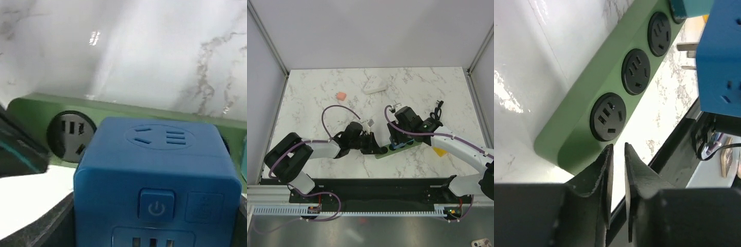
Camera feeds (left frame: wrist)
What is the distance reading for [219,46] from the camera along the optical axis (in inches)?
9.25

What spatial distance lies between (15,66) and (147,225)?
0.190 metres

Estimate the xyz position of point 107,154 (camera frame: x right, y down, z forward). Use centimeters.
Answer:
(-0.6, 1.2, 12.5)

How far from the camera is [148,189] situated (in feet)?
0.373

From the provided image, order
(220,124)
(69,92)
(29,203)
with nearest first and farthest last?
(220,124) → (69,92) → (29,203)

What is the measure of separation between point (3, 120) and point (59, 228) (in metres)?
0.107

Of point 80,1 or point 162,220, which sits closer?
point 162,220

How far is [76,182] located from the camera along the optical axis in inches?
4.61

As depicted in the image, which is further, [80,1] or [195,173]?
[80,1]

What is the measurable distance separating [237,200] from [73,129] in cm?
14.4

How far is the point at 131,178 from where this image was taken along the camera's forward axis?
4.48 inches

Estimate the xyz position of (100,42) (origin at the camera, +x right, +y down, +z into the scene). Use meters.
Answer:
(-0.016, -0.058, 0.250)

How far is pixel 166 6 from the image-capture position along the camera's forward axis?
237 mm

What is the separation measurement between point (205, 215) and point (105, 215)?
0.036 m

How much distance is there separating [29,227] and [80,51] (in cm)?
17.2

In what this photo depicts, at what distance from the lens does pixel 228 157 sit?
5.03 inches

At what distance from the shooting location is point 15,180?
284 millimetres

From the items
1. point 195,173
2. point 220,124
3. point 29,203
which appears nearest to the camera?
point 195,173

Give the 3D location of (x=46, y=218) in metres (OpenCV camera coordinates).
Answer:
(-0.025, 0.031, 0.111)

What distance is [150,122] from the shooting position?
16.2 cm

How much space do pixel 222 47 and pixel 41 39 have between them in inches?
5.16

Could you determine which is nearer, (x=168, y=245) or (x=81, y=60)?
(x=168, y=245)

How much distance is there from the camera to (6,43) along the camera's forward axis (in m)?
0.264
